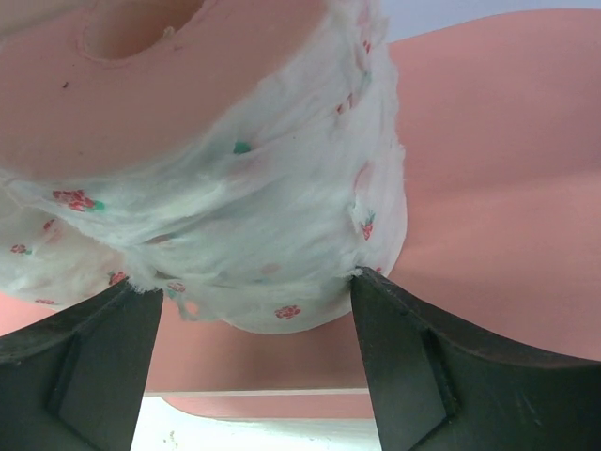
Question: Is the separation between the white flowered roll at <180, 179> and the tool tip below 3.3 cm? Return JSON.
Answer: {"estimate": false}

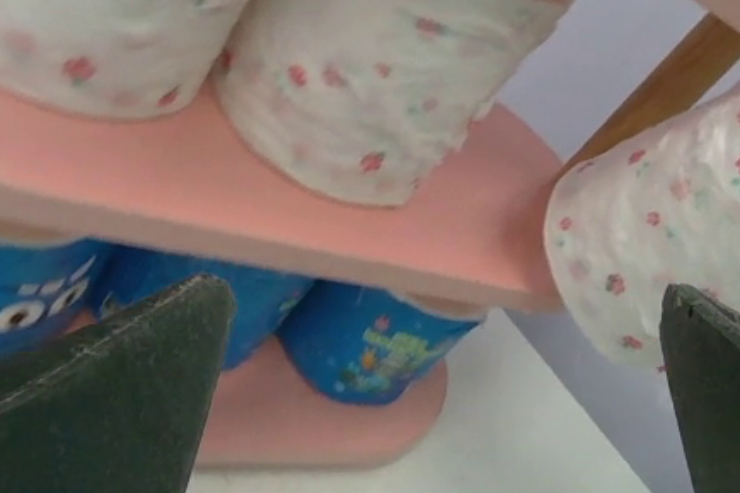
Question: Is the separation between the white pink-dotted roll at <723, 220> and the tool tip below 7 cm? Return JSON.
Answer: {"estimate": false}

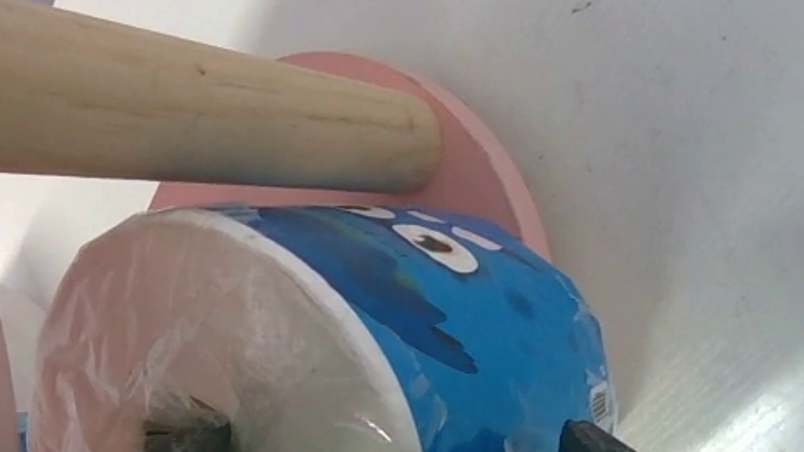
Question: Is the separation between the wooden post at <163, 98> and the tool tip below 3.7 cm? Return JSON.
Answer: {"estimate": false}

